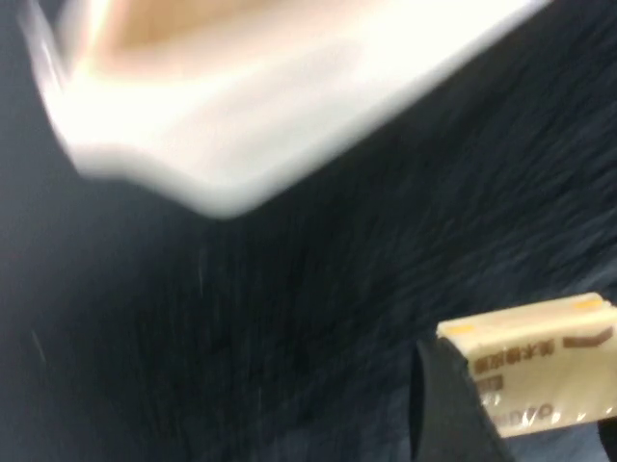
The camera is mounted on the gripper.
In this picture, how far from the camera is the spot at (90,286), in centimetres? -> ~28.1 centimetres
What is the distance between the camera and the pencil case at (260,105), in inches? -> ~10.5 inches
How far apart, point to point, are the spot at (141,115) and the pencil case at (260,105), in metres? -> ~0.058 metres
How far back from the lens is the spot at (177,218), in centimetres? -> ~27.2 centimetres
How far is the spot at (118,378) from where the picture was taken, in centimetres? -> ~28.1 centimetres
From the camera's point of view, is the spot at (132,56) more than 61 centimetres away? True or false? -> false
